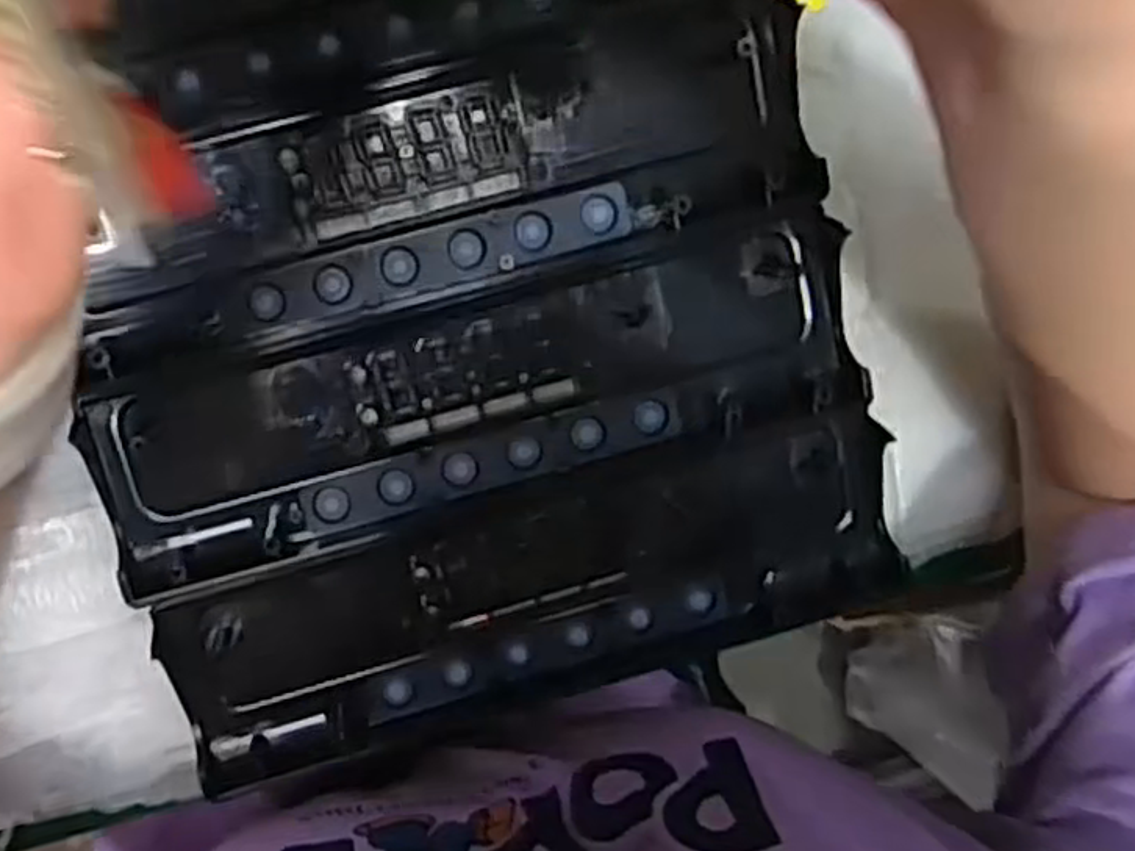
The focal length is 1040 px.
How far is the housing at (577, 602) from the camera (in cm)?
35.1
